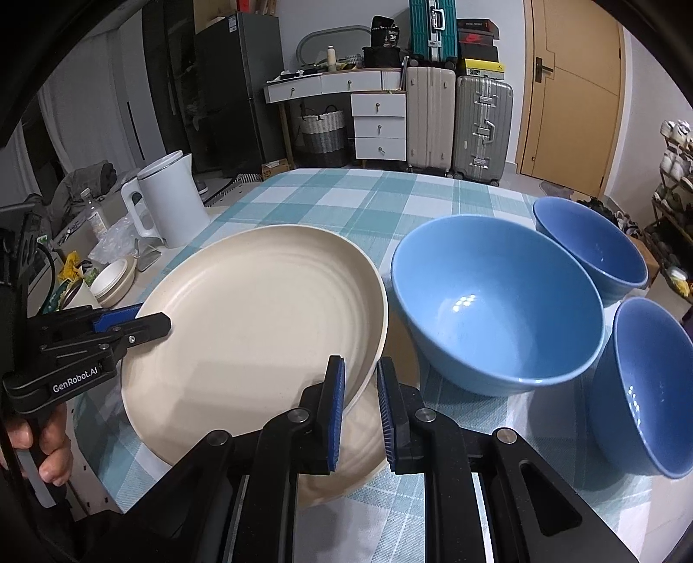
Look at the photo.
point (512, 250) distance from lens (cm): 23.9
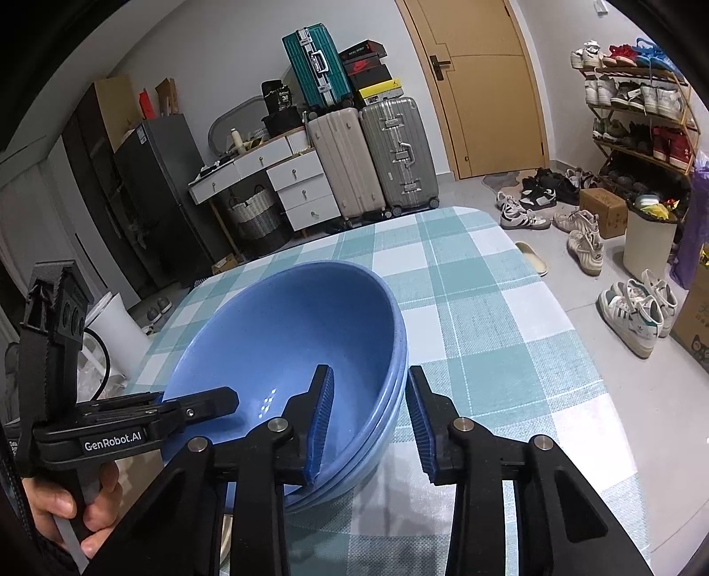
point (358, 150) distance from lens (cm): 158.7
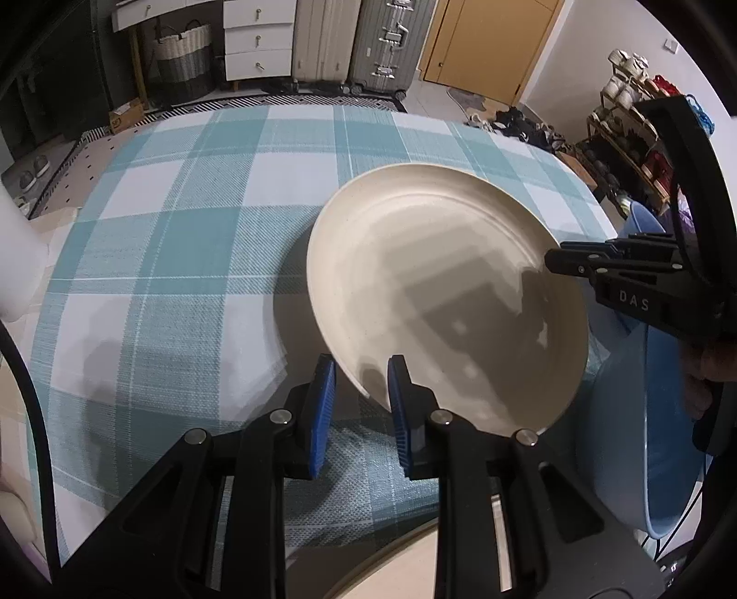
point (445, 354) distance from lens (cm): 15.1
